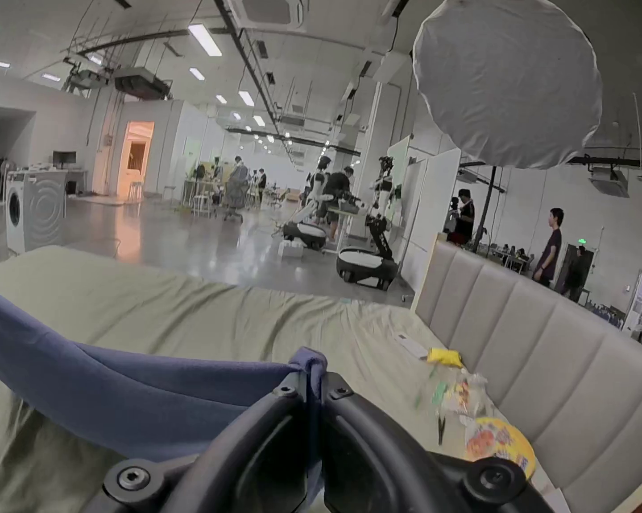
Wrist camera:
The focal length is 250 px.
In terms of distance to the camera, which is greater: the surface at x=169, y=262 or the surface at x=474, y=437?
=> surface at x=169, y=262
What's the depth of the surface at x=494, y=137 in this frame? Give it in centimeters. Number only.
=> 86.1
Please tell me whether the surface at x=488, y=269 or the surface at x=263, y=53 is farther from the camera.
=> surface at x=263, y=53
